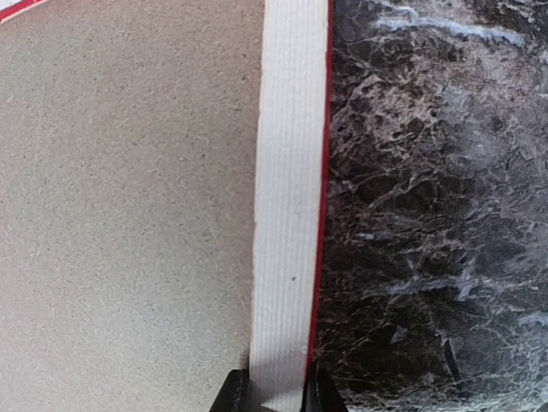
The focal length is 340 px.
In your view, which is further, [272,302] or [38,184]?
[38,184]

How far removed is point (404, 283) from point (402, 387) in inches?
1.46

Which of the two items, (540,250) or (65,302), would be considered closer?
(540,250)

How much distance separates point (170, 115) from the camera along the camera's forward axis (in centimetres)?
9.5

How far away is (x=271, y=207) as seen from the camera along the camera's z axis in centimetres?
8.4

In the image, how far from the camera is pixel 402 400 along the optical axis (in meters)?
0.096

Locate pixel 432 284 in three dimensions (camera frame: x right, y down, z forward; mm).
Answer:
(47, 23, 91)

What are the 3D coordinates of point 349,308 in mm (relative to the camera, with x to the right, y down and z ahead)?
(23, 31, 97)

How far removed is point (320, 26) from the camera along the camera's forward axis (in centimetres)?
8.0

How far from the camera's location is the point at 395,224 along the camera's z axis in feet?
0.302

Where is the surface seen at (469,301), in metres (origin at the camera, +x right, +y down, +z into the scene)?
(0.059, 0.029, 0.089)

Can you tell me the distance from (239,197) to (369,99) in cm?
4.6

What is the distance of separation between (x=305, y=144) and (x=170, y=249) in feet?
0.166

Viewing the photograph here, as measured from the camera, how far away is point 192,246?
0.097m

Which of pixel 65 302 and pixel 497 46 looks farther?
pixel 65 302

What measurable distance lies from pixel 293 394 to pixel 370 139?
7.3 cm

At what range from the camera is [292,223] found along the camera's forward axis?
8.3cm

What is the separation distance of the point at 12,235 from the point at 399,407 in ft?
0.527

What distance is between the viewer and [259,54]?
0.286 feet

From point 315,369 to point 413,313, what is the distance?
0.033 meters

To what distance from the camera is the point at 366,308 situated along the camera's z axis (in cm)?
9.6
